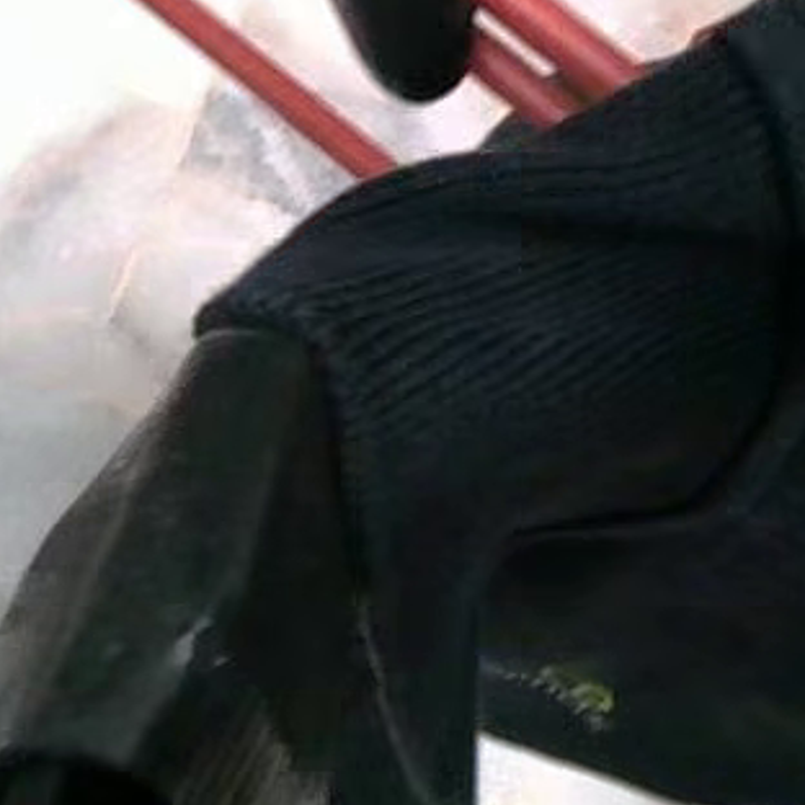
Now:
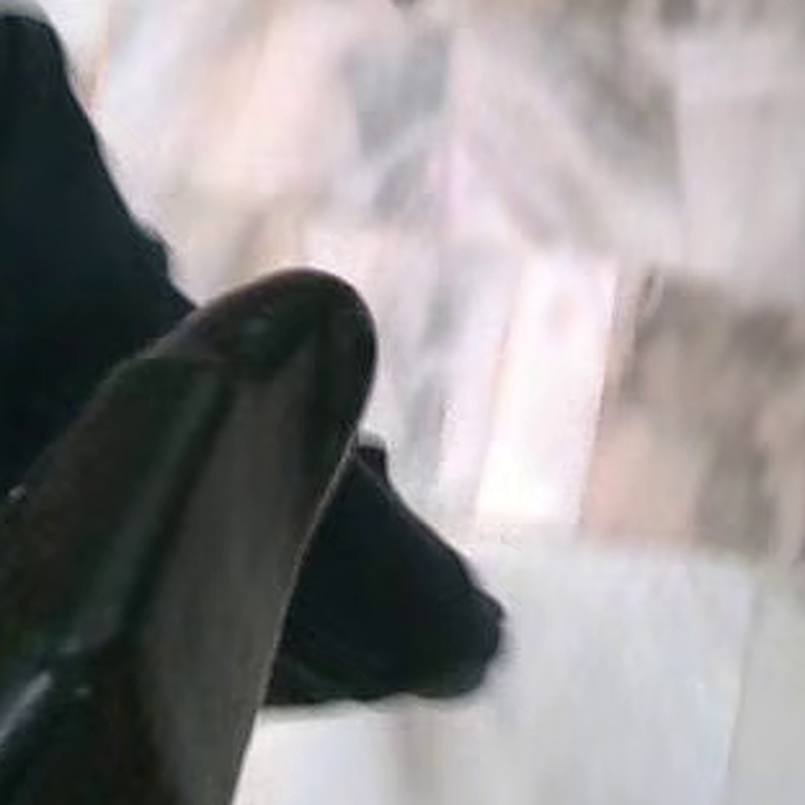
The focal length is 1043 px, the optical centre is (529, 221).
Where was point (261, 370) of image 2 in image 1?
on the gripper
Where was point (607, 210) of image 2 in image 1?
out of view
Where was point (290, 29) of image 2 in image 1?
hidden
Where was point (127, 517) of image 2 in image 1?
on the gripper
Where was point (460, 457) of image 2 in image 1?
hidden
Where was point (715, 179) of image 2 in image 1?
out of view
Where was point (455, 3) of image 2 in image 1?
out of view
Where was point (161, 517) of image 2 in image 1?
on the gripper
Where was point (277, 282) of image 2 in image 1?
on the gripper
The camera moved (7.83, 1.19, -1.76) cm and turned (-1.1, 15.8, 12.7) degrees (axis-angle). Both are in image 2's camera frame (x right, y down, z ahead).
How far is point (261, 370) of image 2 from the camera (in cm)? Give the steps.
Match in image 1: it moves with the camera, so can't triangulate
Depth ≈ 7.6 cm
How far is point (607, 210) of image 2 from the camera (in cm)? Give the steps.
Match in image 1: out of view, so can't triangulate
Depth ≈ 112.5 cm
